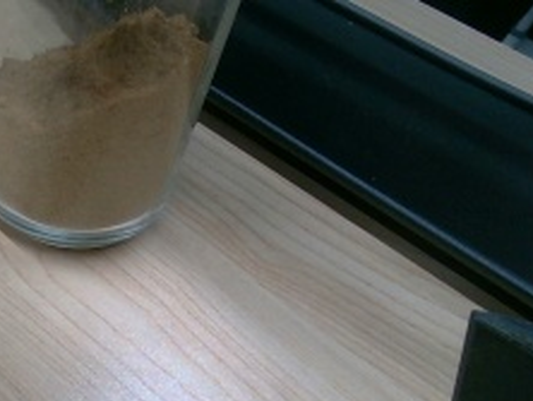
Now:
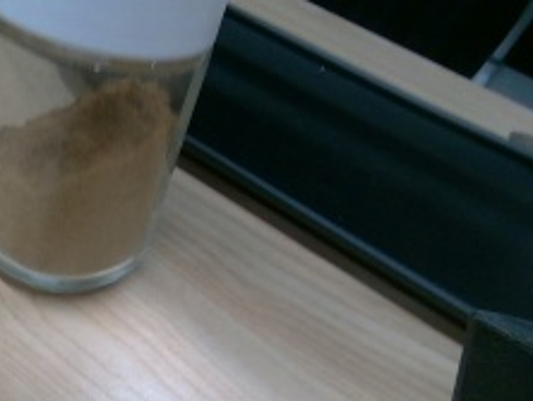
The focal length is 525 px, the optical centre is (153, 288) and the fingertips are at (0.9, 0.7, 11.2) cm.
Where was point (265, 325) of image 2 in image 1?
[292, 291]
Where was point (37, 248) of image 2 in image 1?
[44, 195]
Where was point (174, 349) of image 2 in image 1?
[193, 314]
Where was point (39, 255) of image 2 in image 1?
[46, 203]
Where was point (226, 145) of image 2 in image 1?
[251, 98]
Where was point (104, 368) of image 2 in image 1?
[117, 332]
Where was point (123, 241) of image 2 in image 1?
[141, 190]
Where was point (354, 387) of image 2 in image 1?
[389, 361]
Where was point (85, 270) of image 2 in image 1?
[97, 222]
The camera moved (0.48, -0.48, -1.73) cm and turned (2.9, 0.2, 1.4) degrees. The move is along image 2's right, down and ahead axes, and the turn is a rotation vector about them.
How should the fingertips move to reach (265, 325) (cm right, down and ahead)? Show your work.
Same point in image 1: (292, 291)
Lens distortion: small
With the camera's turn undone = (292, 291) rotated by (-2.9, -0.2, -1.4) degrees = (291, 314)
Disparity in x = 291 - 265 = 26 px
Pixels from centre = 291 - 153 = 138 px
Depth = (focal length × move right - pixels from centre × move ahead) / disparity = (525 × 0.48 - 138 × (-1.73)) / 26 = (252 - (-238.74)) / 26 = 490.74 / 26 = 18.9 cm
Right of the camera = (x - centre x) × depth / focal length = (265 - 153) × 18.9 / 525 = 4.0 cm
Down from the camera = (y - centre y) × depth / focal length = (325 - 288) × 18.9 / 525 = 1.3 cm
Offset = (right, down, depth) - fingertips = (4.0, 1.3, 18.9) - (0.9, 0.7, 11.2) = (3.1, 0.6, 7.7) cm
Between the fingers? no
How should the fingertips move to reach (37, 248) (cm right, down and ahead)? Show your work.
Same point in image 1: (44, 195)
Lens distortion: small
With the camera's turn undone = (44, 195) rotated by (-2.9, -0.2, -1.4) degrees = (41, 225)
Disparity in y = 225 - 248 = -23 px
Pixels from centre = 225 - 288 = -63 px
Depth = (focal length × move down - pixels from centre × move ahead) / disparity = (525 × (-0.48) - (-63) × (-1.73)) / (-23) = (-252 - 108.99) / (-23) = -360.99 / (-23) = 15.7 cm
Right of the camera = (x - centre x) × depth / focal length = (37 - 153) × 15.7 / 525 = -3.5 cm
Down from the camera = (y - centre y) × depth / focal length = (248 - 288) × 15.7 / 525 = -1.2 cm
Offset = (right, down, depth) - fingertips = (-3.5, -1.2, 15.7) - (0.9, 0.7, 11.2) = (-4.4, -1.9, 4.5) cm
Between the fingers? no
